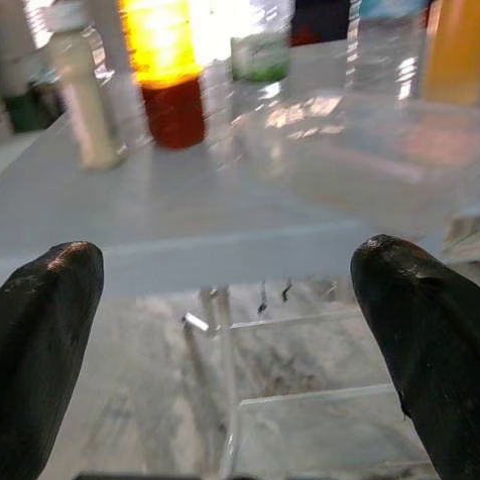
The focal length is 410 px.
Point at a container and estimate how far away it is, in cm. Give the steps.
Position in the image: (156, 24)
Edge pixels: (136, 77), (198, 64)
Span in pixels = sqrt((198 - 136)**2 + (77 - 64)**2) = 63 px
Physical span ~ 6.2 cm
Depth = focal length * physical span / span in pixels = 410 * 6.2 / 63 = 40.3 cm
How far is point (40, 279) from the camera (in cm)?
7.5
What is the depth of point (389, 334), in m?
0.084
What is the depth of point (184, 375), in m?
1.097
